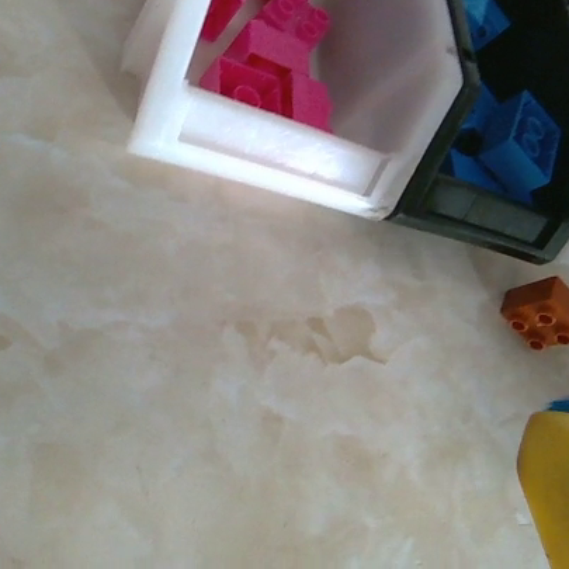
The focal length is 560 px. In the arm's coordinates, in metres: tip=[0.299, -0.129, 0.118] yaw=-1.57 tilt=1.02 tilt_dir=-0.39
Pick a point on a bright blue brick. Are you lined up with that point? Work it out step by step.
Bright blue brick: pixel (521, 139)
Going straight down, the gripper lands at: (68, 467)
Offset right in the picture ≈ 0.190 m
Offset up in the picture ≈ 0.159 m
Picture right, in the arm's axes = (cos(yaw), sin(yaw)) = (cos(-1.57), sin(-1.57)) = (0.001, -1.000)
Picture up, in the arm's axes = (-sin(yaw), cos(yaw)) = (1.000, 0.001)
Move = offset right · picture right + offset up · picture up = 0.190 · (0.001, -1.000) + 0.159 · (1.000, 0.001) = (0.159, -0.190) m
Goal = tip + move = (0.299, -0.129) + (0.159, -0.190) = (0.458, -0.319) m
Distance to move = √(0.159² + (-0.190)²) = 0.248 m
Lined up (within 0.02 m)? 0.248 ≥ 0.02, so no
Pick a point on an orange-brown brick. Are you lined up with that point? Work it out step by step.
Orange-brown brick: pixel (544, 309)
Going straight down, the gripper lands at: (68, 467)
Offset right in the picture ≈ 0.231 m
Offset up in the picture ≈ 0.084 m
Picture right, in the arm's axes = (cos(yaw), sin(yaw)) = (cos(-1.57), sin(-1.57)) = (0.001, -1.000)
Picture up, in the arm's axes = (-sin(yaw), cos(yaw)) = (1.000, 0.001)
Move = offset right · picture right + offset up · picture up = 0.231 · (0.001, -1.000) + 0.084 · (1.000, 0.001) = (0.084, -0.231) m
Goal = tip + move = (0.299, -0.129) + (0.084, -0.231) = (0.383, -0.360) m
Distance to move = √(0.084² + (-0.231)²) = 0.246 m
Lined up (within 0.02 m)? 0.246 ≥ 0.02, so no
